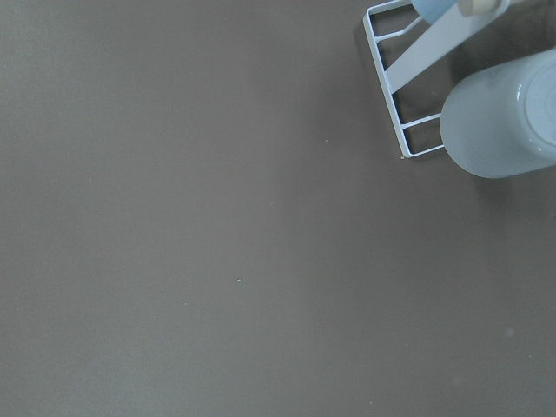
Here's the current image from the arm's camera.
Report the depth value at pixel column 69, row 251. Use centimetres. 35.4
I want to know how far pixel column 335, row 78 is from the camera. Use centimetres. 35.5
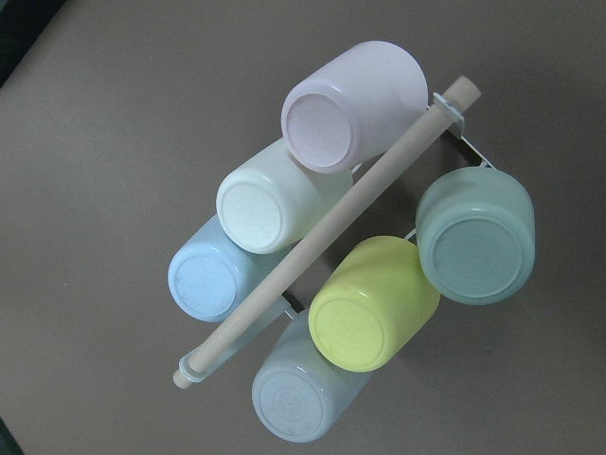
Report the depth value at pixel column 225, row 242. Use centimetres. 28.8
I want to know how far pixel column 181, row 369 is from the camera. Use centimetres. 28.4
